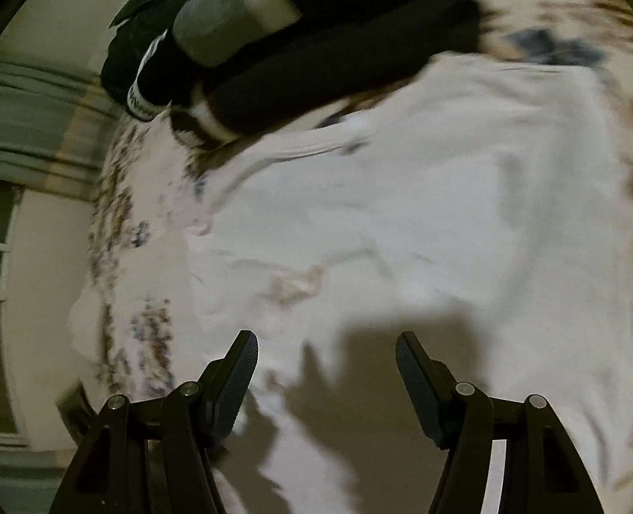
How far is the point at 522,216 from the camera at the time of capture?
0.375 ft

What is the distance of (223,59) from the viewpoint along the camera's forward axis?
0.594ft

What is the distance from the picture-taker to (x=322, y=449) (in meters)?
0.172

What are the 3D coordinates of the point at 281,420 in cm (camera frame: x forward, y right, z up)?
(19.6, -3.2, -14.1)

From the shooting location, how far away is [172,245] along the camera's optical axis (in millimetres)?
310

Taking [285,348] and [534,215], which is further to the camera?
[285,348]

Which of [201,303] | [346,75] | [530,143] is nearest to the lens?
[530,143]

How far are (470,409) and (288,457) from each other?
20.3 centimetres

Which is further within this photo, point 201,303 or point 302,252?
point 201,303

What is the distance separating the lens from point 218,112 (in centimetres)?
22.7

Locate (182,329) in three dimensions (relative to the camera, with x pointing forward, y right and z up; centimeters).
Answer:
(27.6, -15.9, -8.3)

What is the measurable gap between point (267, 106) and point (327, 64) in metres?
0.074

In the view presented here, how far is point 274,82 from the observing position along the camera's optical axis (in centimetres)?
19.8

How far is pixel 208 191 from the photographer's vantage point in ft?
0.904

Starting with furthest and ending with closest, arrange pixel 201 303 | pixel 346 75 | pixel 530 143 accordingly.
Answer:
pixel 201 303 > pixel 346 75 > pixel 530 143

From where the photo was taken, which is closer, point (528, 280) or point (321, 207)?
point (528, 280)

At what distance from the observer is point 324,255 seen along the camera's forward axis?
18.4 cm

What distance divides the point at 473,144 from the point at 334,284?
13.0 cm

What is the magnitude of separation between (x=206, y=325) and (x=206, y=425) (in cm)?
20.6

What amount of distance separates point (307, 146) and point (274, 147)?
0.040m

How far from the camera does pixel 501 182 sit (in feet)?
0.398

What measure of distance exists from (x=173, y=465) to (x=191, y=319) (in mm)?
250

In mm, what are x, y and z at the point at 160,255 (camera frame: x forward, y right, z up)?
(331, -222, 4)
